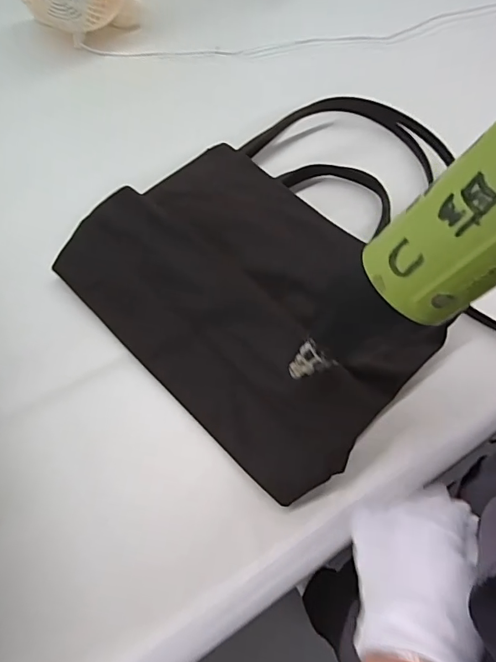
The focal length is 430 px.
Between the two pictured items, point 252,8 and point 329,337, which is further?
point 252,8

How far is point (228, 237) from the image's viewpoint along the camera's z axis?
1.655ft

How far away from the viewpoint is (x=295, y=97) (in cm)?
82.1

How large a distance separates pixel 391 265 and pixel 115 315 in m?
0.313

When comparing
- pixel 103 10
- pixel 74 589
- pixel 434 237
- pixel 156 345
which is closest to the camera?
pixel 434 237

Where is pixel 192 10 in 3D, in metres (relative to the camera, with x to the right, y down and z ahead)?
(-0.122, -0.697, 0.861)

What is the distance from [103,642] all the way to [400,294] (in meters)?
0.362

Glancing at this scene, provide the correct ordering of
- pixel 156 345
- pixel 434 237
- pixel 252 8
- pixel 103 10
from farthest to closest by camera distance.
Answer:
pixel 252 8
pixel 103 10
pixel 156 345
pixel 434 237

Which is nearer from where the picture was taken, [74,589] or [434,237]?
[434,237]

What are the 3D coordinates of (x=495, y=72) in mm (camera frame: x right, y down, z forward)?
(507, -536, 891)

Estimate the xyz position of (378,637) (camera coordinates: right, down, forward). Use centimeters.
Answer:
(8.0, 19.2, 29.7)

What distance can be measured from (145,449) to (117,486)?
4.2 centimetres

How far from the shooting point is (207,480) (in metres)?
0.428

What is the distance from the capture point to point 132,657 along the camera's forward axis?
363 mm

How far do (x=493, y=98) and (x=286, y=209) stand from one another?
0.712 m

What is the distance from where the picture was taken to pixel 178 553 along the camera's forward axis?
0.398 metres

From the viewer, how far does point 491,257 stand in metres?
0.240

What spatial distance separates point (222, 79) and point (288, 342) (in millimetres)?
574

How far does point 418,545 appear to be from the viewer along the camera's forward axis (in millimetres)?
327

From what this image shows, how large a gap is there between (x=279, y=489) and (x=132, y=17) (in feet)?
2.624

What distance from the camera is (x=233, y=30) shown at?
0.886 metres

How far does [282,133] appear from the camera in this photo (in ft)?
2.060
